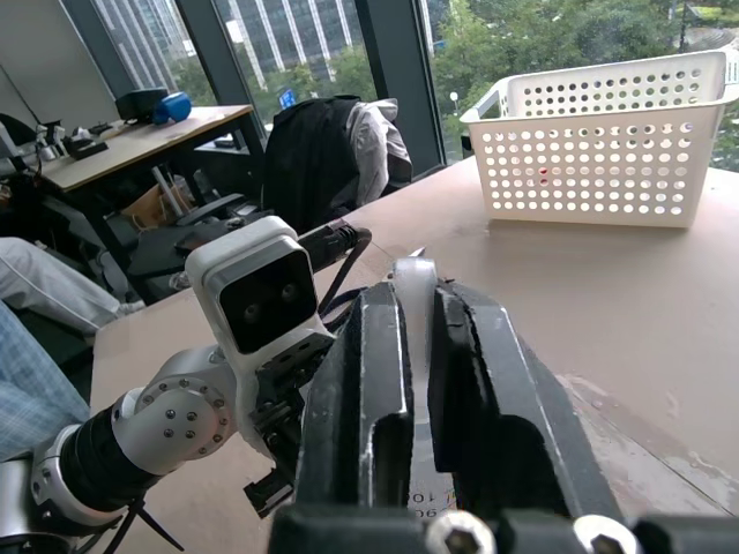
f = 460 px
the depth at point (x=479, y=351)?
7.2 cm

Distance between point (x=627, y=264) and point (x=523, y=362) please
41.8 cm

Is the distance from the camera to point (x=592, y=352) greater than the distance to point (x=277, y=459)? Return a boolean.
true

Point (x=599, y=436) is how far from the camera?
30.5 cm

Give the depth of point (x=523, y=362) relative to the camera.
7.0 cm

